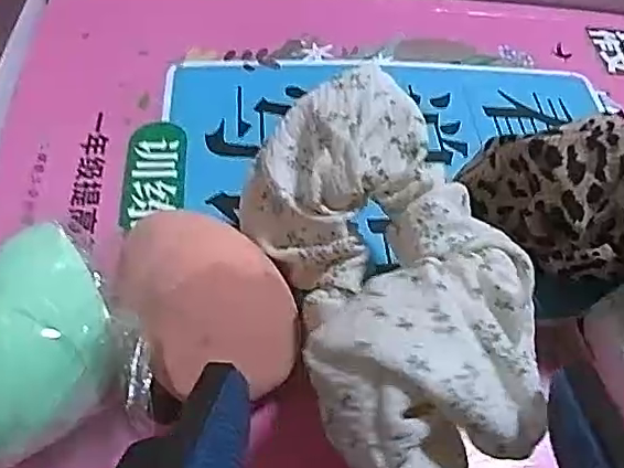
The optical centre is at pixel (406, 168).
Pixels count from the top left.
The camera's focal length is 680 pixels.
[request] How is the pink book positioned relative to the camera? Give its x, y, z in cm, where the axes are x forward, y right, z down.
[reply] (22.8, -9.2, -4.3)
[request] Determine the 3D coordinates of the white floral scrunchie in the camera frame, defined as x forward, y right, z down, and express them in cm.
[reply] (13.0, 0.1, 1.9)
